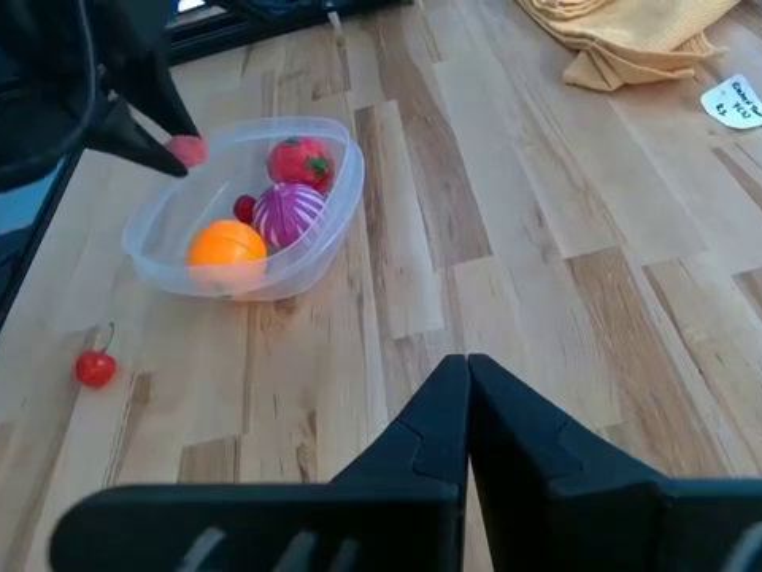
Suppose a check flags an error unless the orange ball sits left of the gripper from the camera's view. Would the check pass? -> Yes.
In the camera image, which way does the gripper travel when it goes straight from the small cherry at [97, 364] over to the orange ball: right or left? -> Right.
If you walked around to the far side and faced the camera, would the small cherry at [97, 364] be on your left or right relative to the red fruit at [302, 164]? -> Right.
From the camera's view, which side of the red fruit at [302, 164], right or left, is nearer to the gripper? -> Right.
